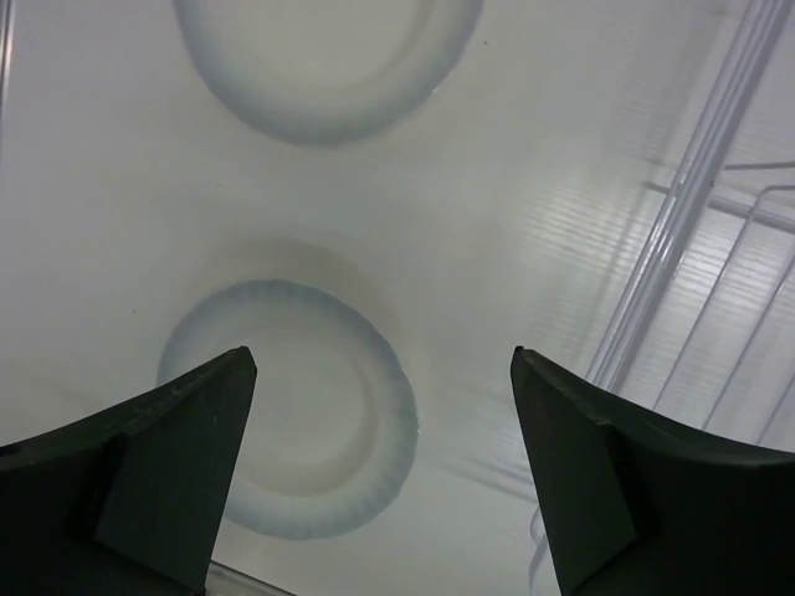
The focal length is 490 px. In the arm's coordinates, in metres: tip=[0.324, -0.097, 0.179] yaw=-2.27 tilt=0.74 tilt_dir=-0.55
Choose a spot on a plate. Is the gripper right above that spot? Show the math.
Plate: at (311, 71)
Spot straight below the gripper: (426, 290)
Error right in the picture ≈ -0.073 m
Error up in the picture ≈ 0.141 m
Picture right, in the arm's axes = (cos(yaw), sin(yaw)) = (cos(-2.27), sin(-2.27)) = (-0.644, -0.765)
Picture up, in the arm's axes = (-sin(yaw), cos(yaw)) = (0.765, -0.644)
Move = error right × picture right + error up × picture up = -0.073 × (-0.644, -0.765) + 0.141 × (0.765, -0.644) = (0.155, -0.035) m
Target = tip + move = (0.324, -0.097) + (0.155, -0.035) = (0.479, -0.132) m
Length of the move = √(0.155² + (-0.035)²) = 0.159 m
Lined up (within 0.02 m)? 0.159 ≥ 0.02, so no
